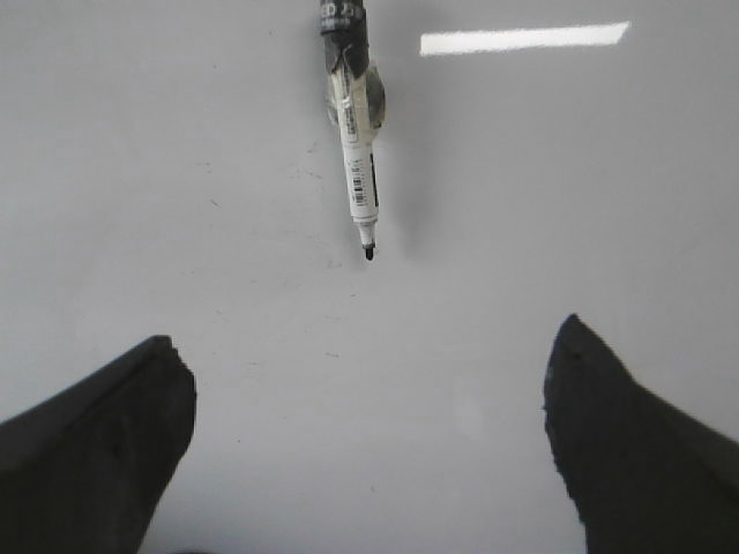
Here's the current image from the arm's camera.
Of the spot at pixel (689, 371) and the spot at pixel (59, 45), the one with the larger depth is the spot at pixel (689, 371).
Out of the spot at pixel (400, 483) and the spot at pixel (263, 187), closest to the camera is the spot at pixel (263, 187).
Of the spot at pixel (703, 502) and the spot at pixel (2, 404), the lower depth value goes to the spot at pixel (703, 502).
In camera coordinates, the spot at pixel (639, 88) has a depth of 28.7 centimetres.
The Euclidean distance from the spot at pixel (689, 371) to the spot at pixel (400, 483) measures 18.9 centimetres.
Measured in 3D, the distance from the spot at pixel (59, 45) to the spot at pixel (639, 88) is 29.1 centimetres.
